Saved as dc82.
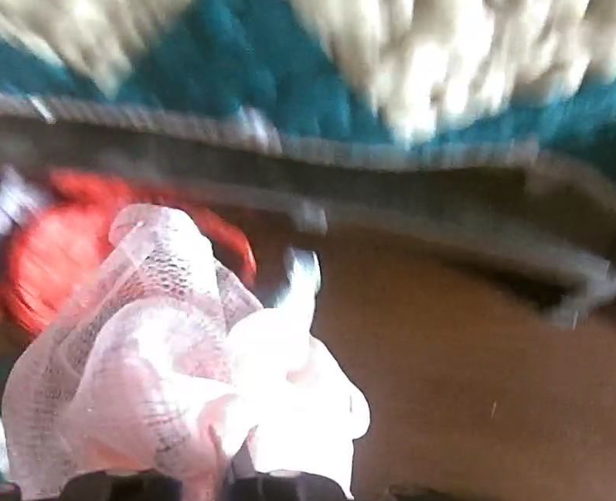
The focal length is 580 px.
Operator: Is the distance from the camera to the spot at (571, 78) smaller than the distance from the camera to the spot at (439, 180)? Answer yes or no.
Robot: yes
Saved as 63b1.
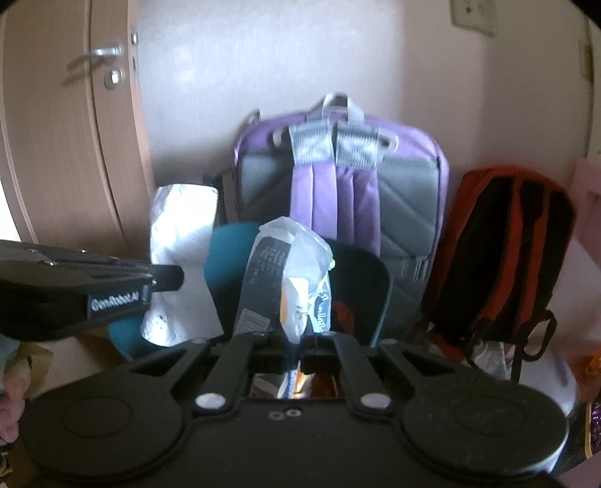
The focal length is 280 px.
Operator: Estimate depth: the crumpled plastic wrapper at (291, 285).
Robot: approx. 12.0 cm
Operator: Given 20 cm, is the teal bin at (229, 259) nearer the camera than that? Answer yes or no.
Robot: no
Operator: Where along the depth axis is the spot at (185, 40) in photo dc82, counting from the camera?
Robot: approx. 22.3 cm
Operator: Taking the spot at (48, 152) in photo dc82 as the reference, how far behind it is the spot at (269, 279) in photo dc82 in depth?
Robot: approx. 6.8 cm
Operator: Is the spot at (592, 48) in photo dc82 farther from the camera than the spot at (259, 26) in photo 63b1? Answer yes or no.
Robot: no
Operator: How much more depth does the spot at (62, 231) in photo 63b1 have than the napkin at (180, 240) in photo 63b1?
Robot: approx. 48.0 cm
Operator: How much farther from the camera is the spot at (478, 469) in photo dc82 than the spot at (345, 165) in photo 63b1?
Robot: 11.1 cm
